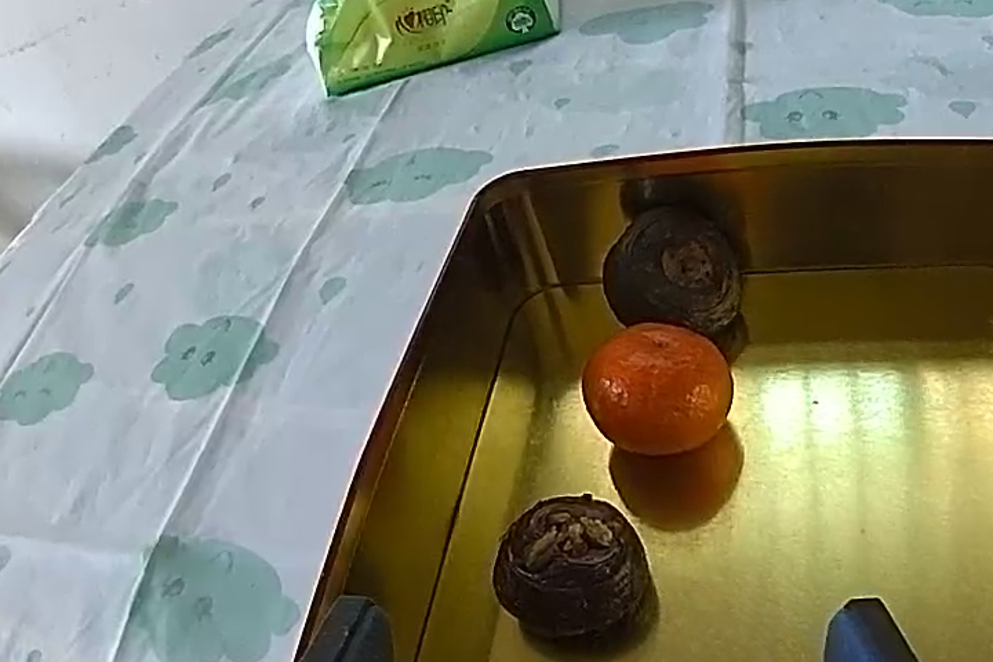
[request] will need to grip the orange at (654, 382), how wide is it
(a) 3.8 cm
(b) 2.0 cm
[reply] (a) 3.8 cm
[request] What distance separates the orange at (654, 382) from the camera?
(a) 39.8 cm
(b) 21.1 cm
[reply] (b) 21.1 cm
